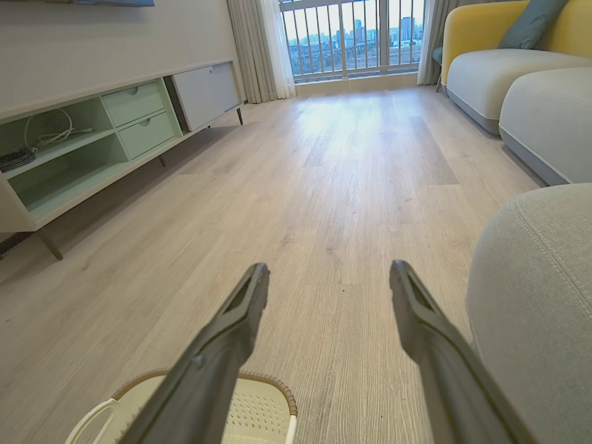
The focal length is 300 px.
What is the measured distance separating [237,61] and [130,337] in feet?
11.22

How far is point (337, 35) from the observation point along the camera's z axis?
3598 mm

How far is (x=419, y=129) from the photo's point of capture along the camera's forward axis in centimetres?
195.4

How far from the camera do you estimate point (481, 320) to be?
454 mm

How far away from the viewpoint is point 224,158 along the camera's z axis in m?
2.04

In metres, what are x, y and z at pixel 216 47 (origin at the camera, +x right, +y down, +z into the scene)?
(-0.774, -1.701, 3.067)

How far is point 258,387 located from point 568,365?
0.40m

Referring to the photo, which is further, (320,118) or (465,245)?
(320,118)

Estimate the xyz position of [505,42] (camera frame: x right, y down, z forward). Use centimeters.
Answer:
(159.6, -137.4, 216.1)

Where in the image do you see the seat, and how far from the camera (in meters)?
(561, 289), 0.287 meters

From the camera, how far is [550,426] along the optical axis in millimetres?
258

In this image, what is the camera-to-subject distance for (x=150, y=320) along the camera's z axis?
0.86 meters

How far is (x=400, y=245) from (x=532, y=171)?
2.538 feet

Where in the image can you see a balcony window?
(358, 36)

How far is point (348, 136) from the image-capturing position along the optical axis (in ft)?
6.69

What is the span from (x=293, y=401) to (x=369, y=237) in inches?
25.71

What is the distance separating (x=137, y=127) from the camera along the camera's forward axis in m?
1.58

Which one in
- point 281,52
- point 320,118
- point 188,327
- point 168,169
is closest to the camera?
point 188,327

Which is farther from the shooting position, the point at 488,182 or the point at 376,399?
the point at 488,182
